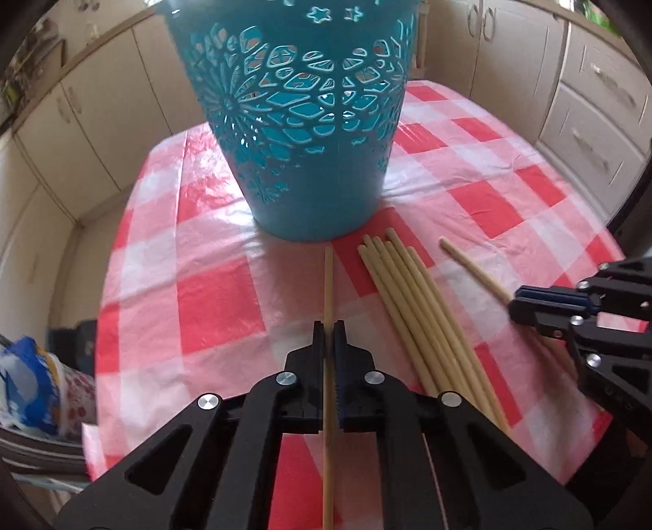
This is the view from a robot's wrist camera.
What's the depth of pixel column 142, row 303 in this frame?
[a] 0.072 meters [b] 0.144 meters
[b]
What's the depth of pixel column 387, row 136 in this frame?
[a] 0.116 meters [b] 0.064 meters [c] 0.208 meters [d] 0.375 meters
[a]
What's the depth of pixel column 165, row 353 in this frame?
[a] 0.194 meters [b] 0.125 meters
[b]
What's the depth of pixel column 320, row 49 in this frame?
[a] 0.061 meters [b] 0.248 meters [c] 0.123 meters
[a]
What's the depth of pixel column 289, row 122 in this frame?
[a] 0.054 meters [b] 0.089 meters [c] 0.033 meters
[b]
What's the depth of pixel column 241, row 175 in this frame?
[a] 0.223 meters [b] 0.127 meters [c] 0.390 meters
[b]
